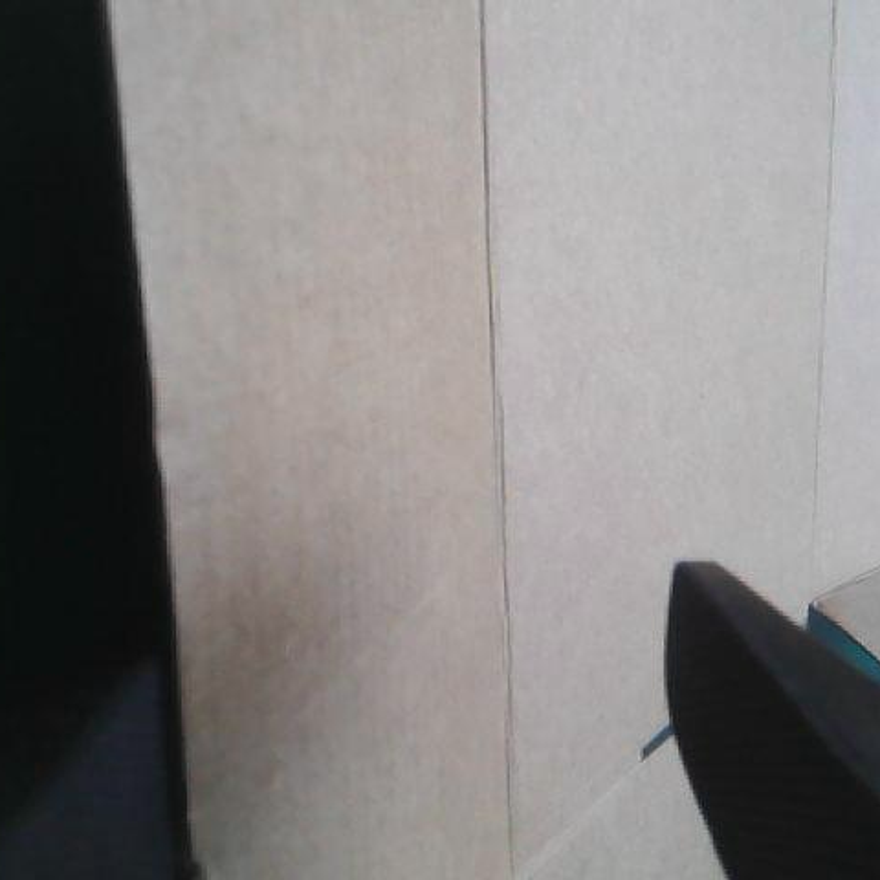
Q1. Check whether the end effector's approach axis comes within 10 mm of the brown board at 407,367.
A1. No.

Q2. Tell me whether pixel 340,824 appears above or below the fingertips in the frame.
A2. Below.

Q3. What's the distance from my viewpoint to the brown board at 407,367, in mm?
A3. 161 mm.

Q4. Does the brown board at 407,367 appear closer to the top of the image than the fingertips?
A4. Yes.

